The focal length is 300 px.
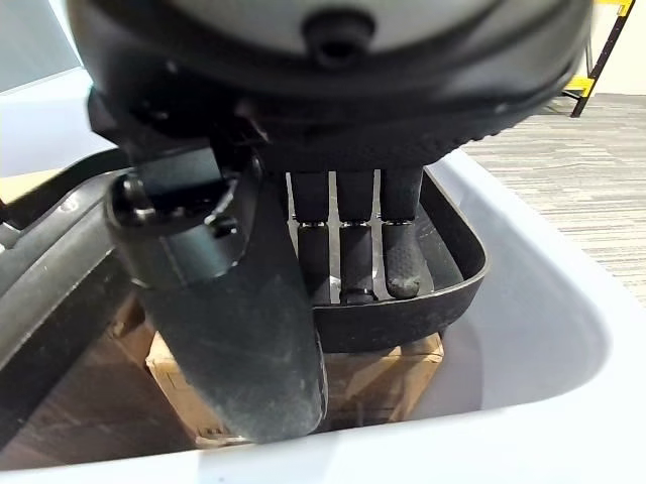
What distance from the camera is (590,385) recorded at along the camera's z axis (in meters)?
0.10

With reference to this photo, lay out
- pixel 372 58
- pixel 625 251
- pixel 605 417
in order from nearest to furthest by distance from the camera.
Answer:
1. pixel 372 58
2. pixel 605 417
3. pixel 625 251

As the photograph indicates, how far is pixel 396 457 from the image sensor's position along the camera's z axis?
0.285 ft

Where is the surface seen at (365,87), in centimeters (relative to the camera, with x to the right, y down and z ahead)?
(0.7, -2.5, 4.7)

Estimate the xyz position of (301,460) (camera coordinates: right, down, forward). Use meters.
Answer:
(-0.006, 0.060, 0.088)

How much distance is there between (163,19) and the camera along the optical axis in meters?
0.04

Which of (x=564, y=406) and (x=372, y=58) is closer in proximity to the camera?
(x=372, y=58)

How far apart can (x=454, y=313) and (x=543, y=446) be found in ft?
0.15

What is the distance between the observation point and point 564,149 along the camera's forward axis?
138.2cm

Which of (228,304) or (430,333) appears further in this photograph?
(430,333)

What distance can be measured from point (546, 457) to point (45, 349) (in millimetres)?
201

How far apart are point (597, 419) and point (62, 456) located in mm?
280

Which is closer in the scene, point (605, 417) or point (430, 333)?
point (605, 417)

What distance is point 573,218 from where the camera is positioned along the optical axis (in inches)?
37.90

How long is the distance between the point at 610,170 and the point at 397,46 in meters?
1.68

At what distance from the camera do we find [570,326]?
0.396 feet

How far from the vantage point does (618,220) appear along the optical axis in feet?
3.13

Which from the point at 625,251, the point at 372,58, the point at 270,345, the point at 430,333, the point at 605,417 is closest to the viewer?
the point at 372,58

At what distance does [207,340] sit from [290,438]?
5.1 centimetres

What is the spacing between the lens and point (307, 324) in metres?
0.07

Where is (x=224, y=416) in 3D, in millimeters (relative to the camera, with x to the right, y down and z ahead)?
(-24, 41, 76)

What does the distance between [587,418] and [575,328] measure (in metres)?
0.04

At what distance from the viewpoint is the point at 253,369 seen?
6.6cm
